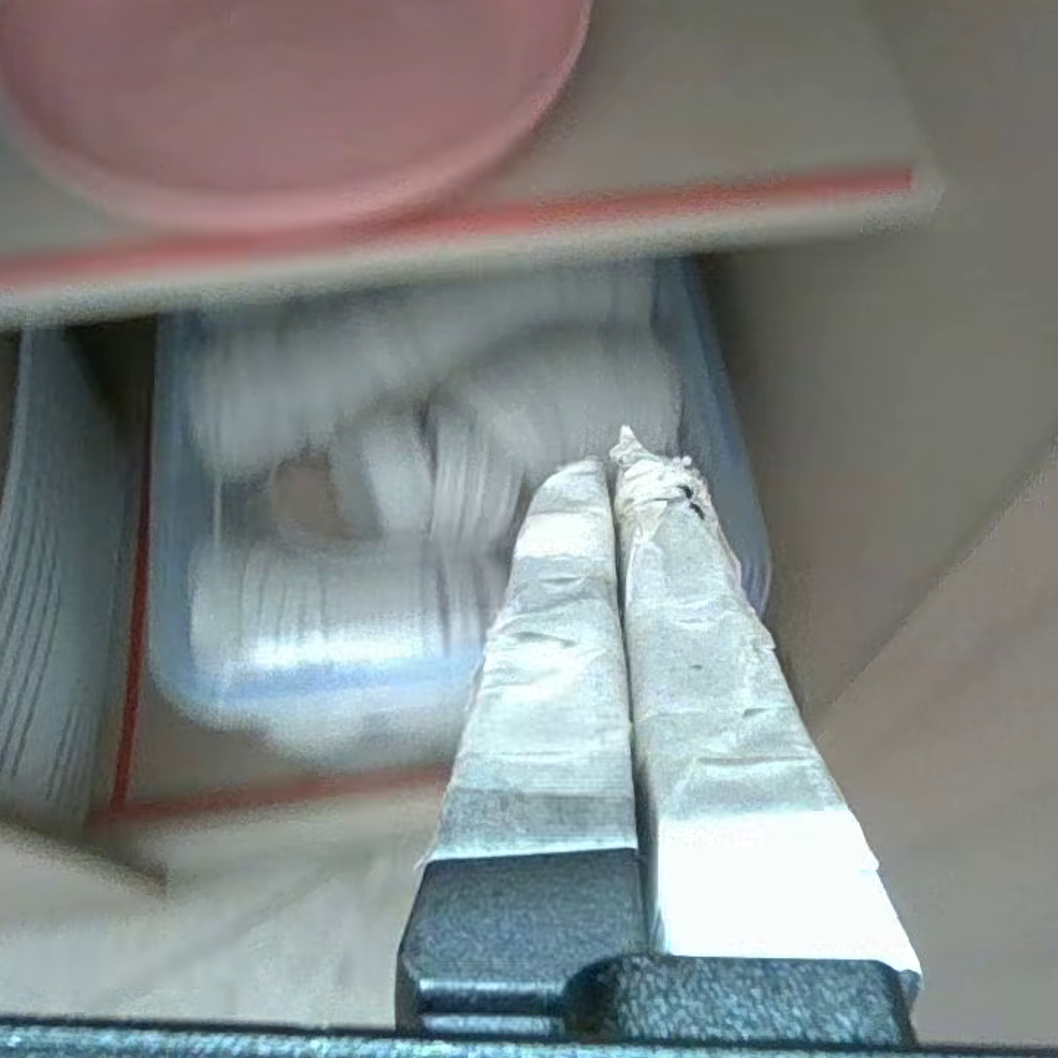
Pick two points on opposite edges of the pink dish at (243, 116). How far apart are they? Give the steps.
Real size ≈ 17.0 cm
Edges: (0, 116), (541, 116)
Size in the image = 541 − 0 = 541 px
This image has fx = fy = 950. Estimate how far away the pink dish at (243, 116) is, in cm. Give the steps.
Distance from the camera = focal length × real size ÷ size in the image = 950 × 17.0 ÷ 541 = 29.9 cm
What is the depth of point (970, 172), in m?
0.281
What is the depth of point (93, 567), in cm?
63.9
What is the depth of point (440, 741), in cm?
60.3
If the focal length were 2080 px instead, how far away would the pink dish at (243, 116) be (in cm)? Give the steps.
Distance from the camera = focal length × real size ÷ size in the image = 2080 × 17.0 ÷ 541 = 65.4 cm
